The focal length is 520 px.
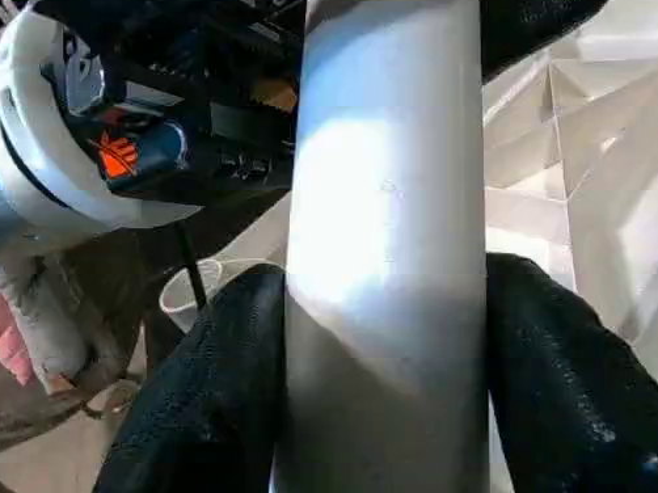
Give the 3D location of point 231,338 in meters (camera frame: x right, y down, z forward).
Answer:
(-0.015, 0.014, 0.081)

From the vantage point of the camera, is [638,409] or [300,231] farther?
[300,231]

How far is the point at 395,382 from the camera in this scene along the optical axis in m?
0.083

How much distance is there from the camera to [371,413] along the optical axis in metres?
0.083

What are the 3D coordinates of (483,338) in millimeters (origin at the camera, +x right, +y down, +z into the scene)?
(27, 16, 90)

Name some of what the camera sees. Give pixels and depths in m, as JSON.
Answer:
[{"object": "leg", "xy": [389, 244], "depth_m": 0.087}]

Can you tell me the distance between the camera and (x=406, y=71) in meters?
0.091

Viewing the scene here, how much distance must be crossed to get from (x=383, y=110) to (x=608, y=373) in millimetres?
54

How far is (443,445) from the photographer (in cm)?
8.4

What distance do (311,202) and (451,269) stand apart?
28 mm

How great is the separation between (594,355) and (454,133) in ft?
0.141

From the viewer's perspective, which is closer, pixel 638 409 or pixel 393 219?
pixel 638 409

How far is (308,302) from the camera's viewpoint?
9.0 cm

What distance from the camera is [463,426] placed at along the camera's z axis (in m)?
0.086

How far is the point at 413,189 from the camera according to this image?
8.8 cm

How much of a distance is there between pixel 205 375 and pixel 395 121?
0.169 ft

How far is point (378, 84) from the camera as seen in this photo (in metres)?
0.091
